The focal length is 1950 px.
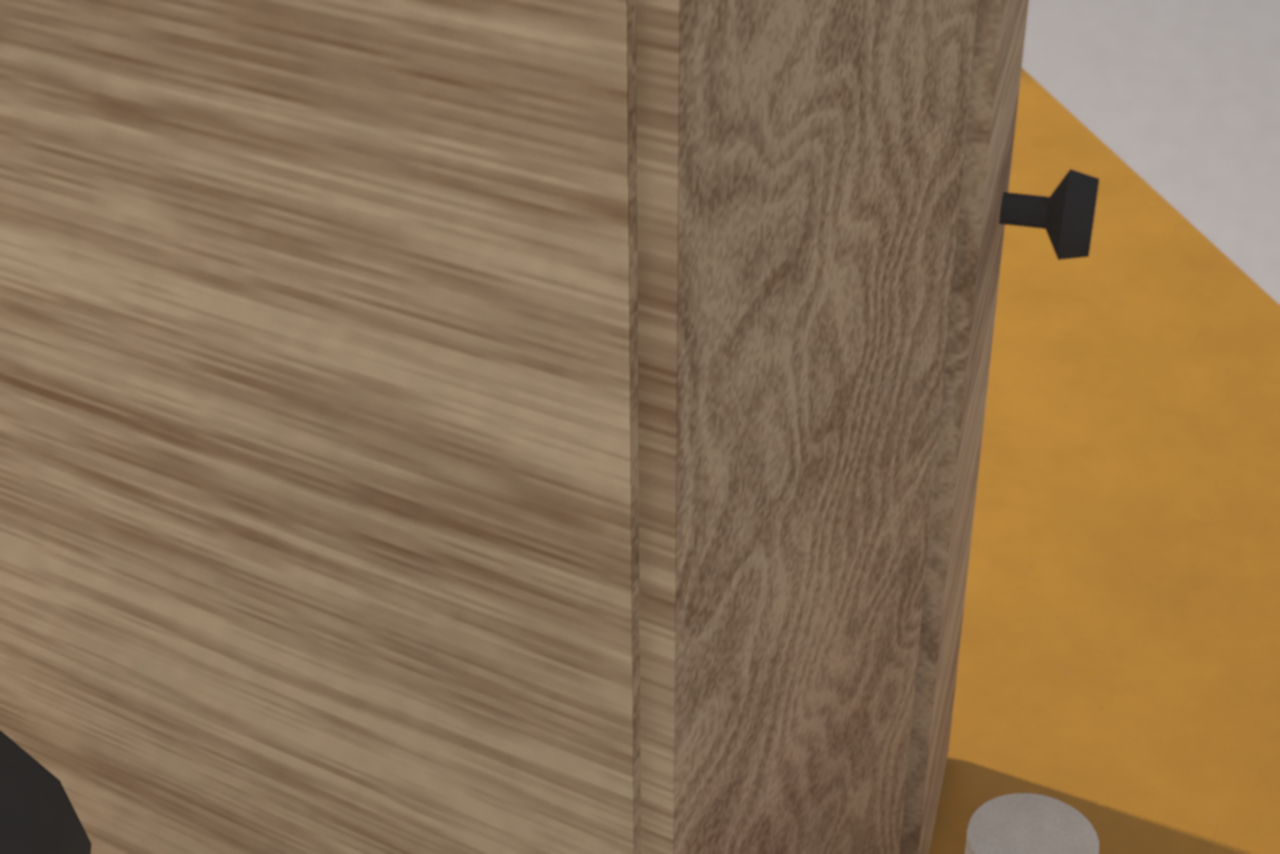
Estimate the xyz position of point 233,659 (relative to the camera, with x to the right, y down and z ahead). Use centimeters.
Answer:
(-10.3, 5.9, 49.5)

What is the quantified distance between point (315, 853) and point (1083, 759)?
13.77 inches

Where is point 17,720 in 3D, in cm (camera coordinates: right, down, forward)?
(-18.0, 8.5, 56.4)

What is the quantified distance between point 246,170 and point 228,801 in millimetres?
198

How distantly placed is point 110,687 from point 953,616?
0.277 meters

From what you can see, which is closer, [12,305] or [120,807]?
[12,305]

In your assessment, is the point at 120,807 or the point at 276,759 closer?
the point at 276,759

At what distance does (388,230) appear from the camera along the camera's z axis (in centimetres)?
39.7

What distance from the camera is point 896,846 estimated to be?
628 millimetres

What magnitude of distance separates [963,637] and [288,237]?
475 millimetres

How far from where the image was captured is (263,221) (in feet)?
1.358

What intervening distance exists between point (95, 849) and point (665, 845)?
0.211 m

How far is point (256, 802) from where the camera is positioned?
0.521 metres

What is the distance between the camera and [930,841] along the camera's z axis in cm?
70.9

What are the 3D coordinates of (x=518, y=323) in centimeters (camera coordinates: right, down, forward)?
(-2.4, -2.1, 39.1)

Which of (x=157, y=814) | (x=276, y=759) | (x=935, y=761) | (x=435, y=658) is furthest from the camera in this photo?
(x=935, y=761)

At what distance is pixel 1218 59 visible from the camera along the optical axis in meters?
3.714

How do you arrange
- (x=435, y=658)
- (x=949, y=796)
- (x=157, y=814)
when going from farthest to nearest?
(x=949, y=796), (x=157, y=814), (x=435, y=658)

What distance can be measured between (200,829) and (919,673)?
21.8cm

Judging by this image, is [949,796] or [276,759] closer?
[276,759]

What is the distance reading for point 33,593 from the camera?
0.528 m

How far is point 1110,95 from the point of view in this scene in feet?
11.711

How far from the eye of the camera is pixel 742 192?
15.19 inches
